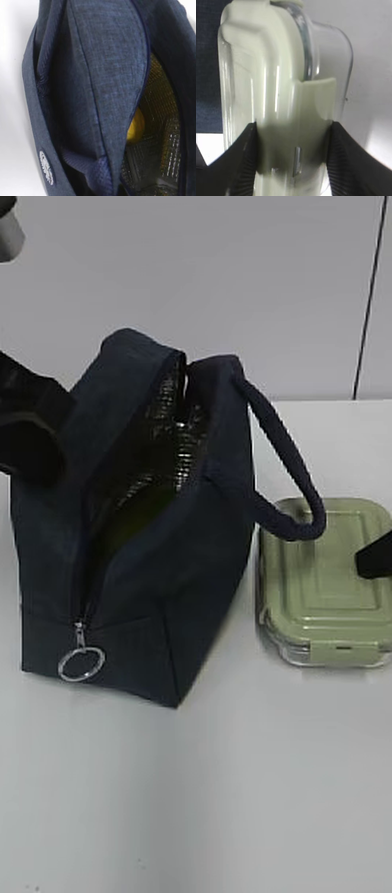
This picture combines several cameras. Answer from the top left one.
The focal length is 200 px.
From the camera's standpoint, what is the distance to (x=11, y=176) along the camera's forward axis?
10.49 inches

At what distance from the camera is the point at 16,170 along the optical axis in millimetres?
270

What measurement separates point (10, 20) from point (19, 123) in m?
0.168

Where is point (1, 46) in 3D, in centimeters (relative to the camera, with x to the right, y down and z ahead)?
(-14.6, -7.8, 30.9)

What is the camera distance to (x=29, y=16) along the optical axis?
33.6 centimetres

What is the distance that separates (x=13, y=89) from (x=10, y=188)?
13.2cm

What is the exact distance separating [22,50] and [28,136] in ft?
0.440

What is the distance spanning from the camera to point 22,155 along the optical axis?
0.908 feet

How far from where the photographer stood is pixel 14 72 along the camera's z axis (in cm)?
30.4

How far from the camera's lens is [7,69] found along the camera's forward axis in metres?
0.302

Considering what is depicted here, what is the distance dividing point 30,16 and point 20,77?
0.110 m

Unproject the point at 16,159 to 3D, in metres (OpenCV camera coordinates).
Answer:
(-0.107, 0.081, 0.274)

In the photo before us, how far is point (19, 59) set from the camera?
12.27 inches

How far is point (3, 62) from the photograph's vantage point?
11.96 inches

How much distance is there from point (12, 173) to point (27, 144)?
1.53 inches

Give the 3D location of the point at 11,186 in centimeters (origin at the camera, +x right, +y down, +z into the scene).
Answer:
(-11.0, 11.3, 26.3)

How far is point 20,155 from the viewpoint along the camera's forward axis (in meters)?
0.276
